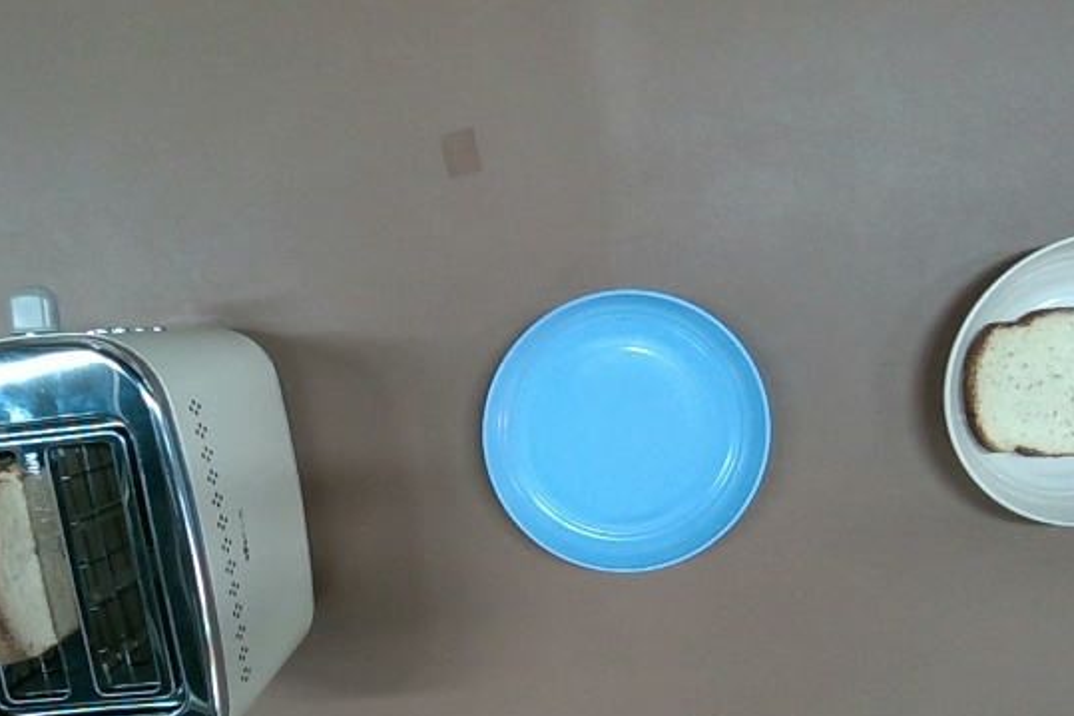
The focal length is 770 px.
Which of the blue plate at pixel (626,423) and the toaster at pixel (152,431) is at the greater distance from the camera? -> the blue plate
